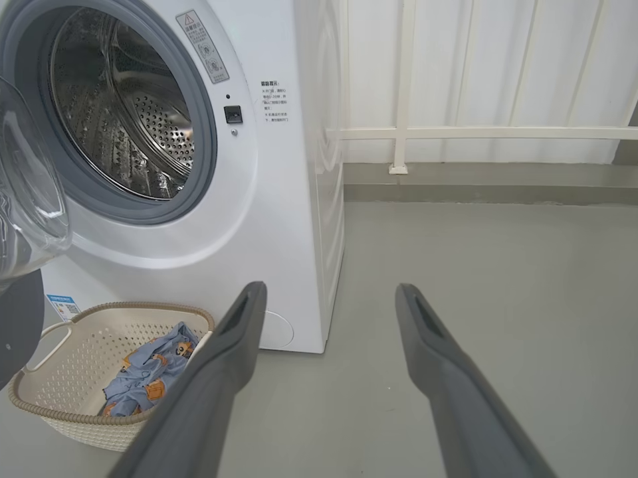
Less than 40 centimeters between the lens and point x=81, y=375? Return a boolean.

false

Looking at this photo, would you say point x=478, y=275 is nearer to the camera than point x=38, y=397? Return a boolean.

false

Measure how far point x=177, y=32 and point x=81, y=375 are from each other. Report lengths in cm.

58.2

